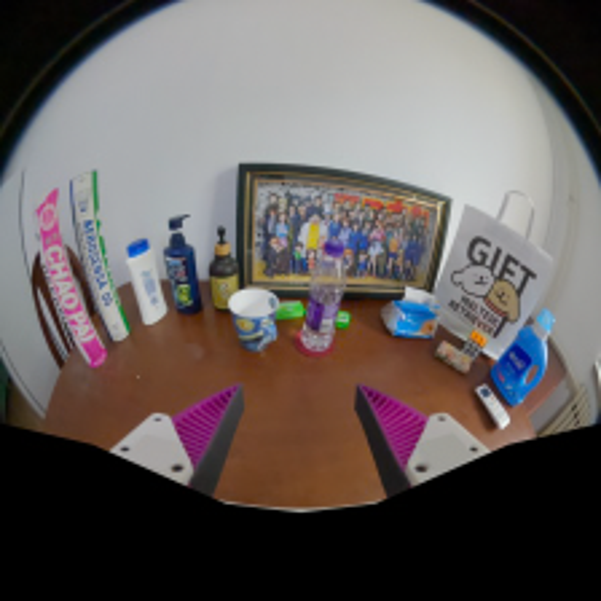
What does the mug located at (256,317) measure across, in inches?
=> Around 3.0 in across.
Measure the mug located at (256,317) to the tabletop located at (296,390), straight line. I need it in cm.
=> Best guess: 14.9 cm.
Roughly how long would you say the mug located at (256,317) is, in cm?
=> Looks like 12.3 cm.
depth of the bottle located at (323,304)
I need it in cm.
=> The bottle located at (323,304) sits about 40.7 cm away.
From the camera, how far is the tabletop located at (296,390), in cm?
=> The tabletop located at (296,390) sits about 40.1 cm away.
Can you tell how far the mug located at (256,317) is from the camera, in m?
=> About 0.394 m from the camera.
